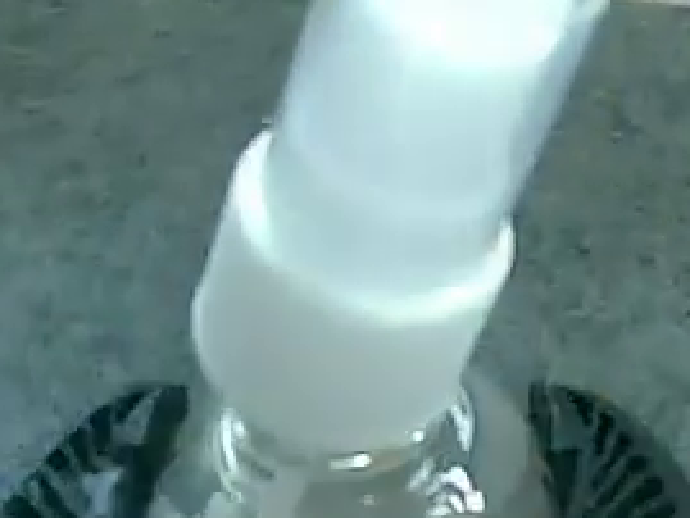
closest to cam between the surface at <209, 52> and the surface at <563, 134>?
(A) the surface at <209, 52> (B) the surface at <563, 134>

(B) the surface at <563, 134>

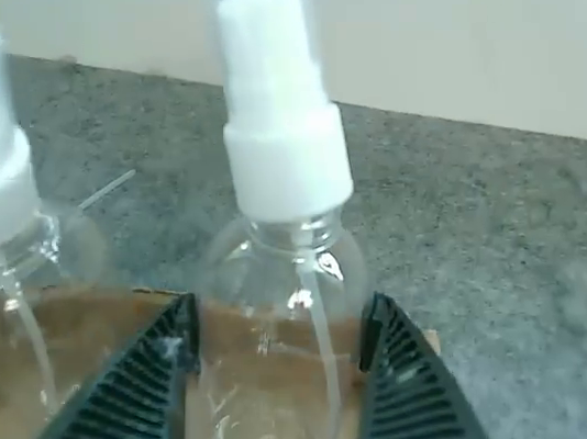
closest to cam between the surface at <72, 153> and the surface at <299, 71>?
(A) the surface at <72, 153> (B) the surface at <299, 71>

(B) the surface at <299, 71>

